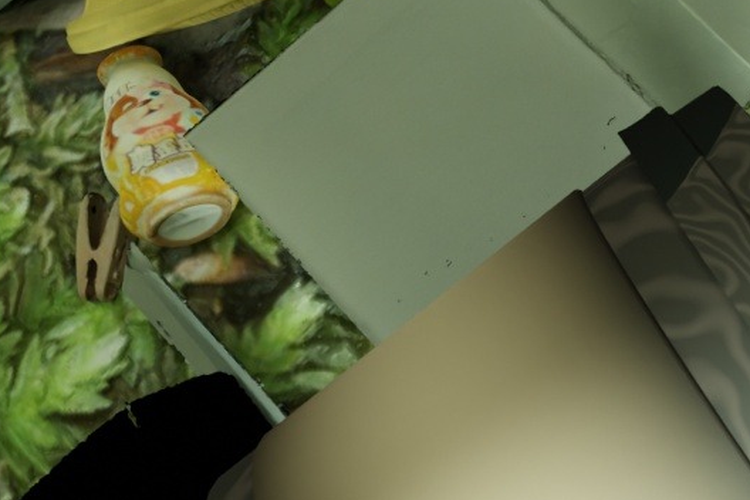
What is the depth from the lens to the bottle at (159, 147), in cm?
69.0
